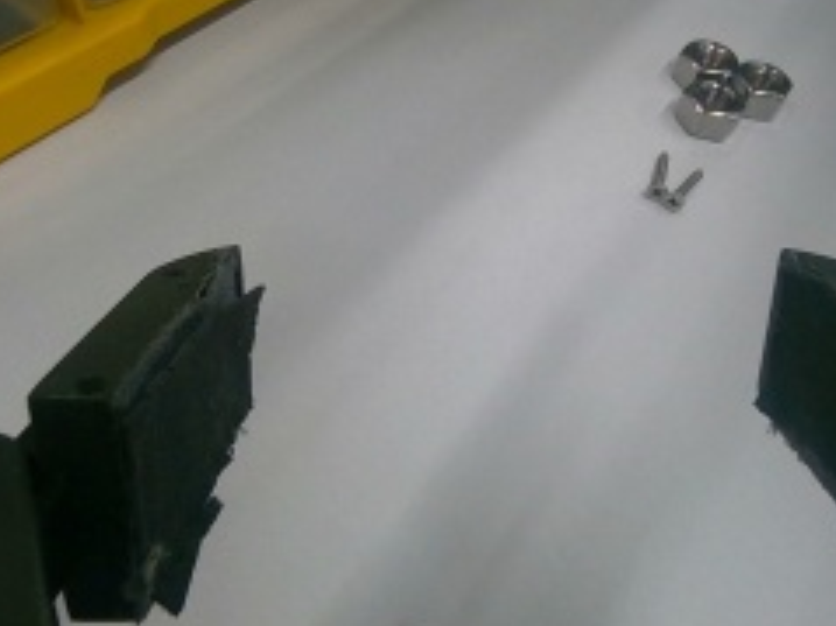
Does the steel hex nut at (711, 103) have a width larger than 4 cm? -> No.
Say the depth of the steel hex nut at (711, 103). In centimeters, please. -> 27.4
